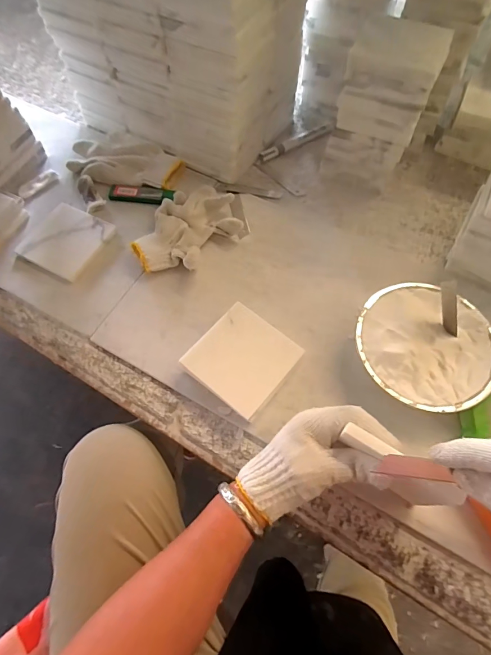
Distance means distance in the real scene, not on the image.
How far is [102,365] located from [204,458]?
16.9 cm

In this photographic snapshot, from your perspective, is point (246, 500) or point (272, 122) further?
point (272, 122)

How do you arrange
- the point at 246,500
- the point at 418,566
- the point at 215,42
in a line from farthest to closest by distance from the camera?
the point at 215,42, the point at 418,566, the point at 246,500

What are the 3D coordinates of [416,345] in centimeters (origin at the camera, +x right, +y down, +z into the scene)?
(18.3, 1.9, 40.7)

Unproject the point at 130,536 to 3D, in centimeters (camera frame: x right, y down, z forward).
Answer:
(-11.2, 20.3, 36.8)

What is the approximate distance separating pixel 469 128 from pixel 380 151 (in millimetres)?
147

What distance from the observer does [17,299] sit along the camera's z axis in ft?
1.66

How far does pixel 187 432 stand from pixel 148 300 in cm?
17.5

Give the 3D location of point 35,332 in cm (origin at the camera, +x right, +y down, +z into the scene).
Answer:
(-27.1, 0.7, 49.0)

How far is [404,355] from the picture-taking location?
0.40 m

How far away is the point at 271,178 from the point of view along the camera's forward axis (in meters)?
0.60

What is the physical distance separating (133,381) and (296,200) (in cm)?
35.4

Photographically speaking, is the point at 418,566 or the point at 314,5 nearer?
the point at 418,566

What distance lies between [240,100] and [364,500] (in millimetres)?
496

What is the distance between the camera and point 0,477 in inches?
46.86

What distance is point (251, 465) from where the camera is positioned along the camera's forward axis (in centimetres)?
34.8

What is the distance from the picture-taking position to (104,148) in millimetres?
594

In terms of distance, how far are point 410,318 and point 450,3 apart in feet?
1.32

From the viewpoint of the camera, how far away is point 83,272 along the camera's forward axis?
0.51 meters

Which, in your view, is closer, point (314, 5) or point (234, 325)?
point (234, 325)

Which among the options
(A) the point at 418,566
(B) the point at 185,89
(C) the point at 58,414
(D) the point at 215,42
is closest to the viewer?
(A) the point at 418,566

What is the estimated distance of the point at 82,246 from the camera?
520mm

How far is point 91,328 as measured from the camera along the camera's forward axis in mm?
476
